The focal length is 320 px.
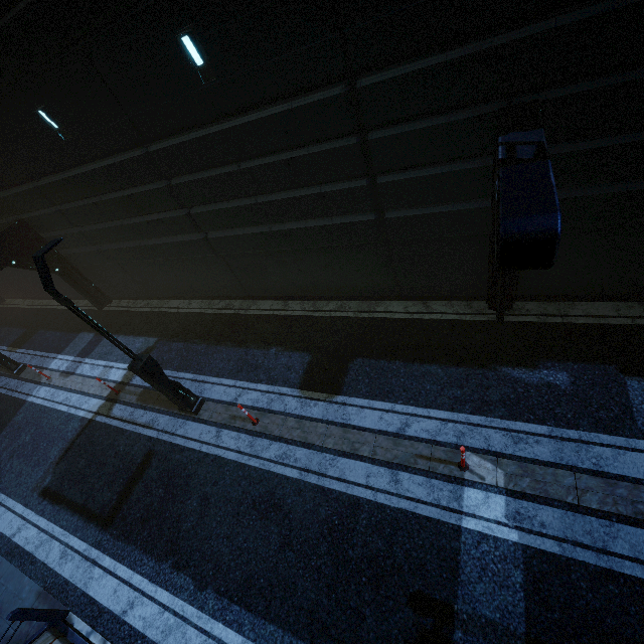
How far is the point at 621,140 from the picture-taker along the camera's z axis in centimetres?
548

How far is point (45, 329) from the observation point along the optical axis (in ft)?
56.0

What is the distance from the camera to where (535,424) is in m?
6.66

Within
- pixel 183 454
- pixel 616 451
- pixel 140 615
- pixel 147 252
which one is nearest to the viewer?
pixel 616 451

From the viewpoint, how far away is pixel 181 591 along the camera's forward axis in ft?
22.1

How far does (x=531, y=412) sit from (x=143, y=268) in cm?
1460

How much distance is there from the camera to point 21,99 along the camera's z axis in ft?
29.5

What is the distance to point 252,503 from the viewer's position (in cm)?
748

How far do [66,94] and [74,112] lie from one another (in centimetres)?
43

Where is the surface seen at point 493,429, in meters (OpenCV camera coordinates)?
(3.65, 2.28, 6.86)

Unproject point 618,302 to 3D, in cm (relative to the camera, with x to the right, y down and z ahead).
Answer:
(720, -48, 782)

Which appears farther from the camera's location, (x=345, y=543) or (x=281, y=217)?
(x=281, y=217)

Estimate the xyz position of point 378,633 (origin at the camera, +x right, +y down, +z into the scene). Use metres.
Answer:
(0.95, 5.19, 5.37)

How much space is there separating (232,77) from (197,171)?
2853 millimetres

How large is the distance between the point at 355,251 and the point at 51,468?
11.8m

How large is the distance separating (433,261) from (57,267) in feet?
53.2

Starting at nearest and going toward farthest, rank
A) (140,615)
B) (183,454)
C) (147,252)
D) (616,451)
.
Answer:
(616,451) → (140,615) → (183,454) → (147,252)

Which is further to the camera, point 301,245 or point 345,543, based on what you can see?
point 301,245

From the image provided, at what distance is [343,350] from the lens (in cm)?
959

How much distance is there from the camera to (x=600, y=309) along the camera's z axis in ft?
25.8

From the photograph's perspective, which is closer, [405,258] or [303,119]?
[303,119]

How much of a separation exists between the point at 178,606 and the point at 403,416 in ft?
20.1

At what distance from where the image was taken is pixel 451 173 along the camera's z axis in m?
6.73
